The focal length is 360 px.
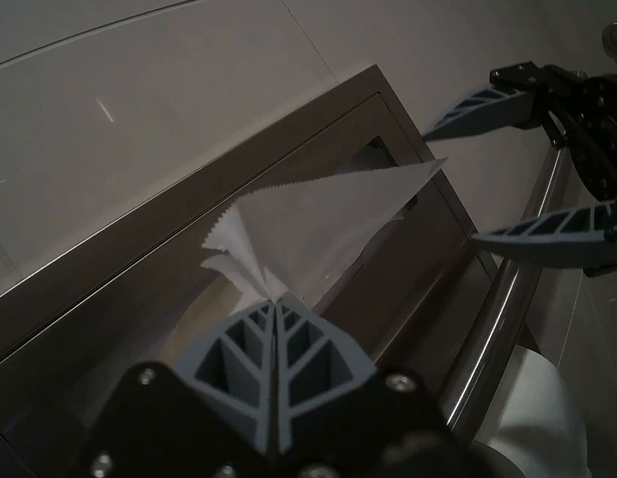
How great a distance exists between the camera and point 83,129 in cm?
19.5

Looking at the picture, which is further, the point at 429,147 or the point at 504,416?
the point at 429,147

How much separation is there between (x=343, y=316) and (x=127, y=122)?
0.21 m

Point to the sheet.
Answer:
(320, 219)

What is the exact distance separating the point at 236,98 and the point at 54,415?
0.24 meters

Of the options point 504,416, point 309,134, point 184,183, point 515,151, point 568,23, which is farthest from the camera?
point 568,23

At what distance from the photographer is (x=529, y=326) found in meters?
0.45

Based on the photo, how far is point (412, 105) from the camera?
395mm

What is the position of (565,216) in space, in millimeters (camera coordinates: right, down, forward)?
(123, -10, 166)

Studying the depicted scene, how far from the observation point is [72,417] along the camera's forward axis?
0.550 ft

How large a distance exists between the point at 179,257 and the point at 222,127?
0.332 feet

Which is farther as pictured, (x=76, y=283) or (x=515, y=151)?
(x=515, y=151)

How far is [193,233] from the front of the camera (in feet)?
0.73

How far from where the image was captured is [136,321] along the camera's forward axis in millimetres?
195

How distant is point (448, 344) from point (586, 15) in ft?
3.23

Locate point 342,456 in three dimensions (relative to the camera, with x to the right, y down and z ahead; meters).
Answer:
(0.006, 0.038, 0.062)

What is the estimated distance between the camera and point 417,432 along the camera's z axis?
0.220 feet

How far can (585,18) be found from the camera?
2.586 ft
